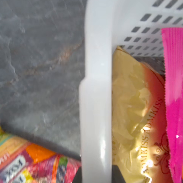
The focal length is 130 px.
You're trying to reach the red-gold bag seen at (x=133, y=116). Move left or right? right
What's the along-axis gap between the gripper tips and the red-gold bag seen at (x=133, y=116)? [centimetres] 3 centimetres
